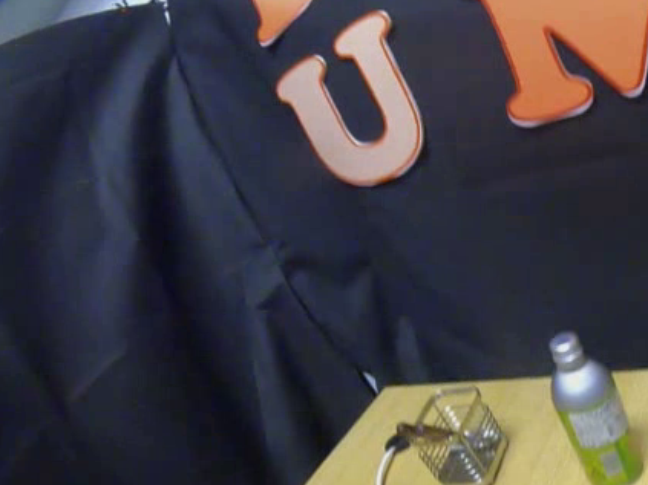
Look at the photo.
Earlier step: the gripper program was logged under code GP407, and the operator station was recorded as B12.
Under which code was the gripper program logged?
The gripper program was logged under code GP407.
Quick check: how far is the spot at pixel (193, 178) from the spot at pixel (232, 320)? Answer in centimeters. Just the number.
40.6
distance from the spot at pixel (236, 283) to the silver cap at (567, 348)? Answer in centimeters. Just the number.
92.5
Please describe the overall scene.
A light wooden surface holds a small metal mesh container and a green and silver bottle. Behind it hangs a dark fabric backdrop decorated with large orange letters, which appear tilted in this view.
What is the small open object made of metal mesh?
A wire basket
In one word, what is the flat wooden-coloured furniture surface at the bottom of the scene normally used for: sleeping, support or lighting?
Support
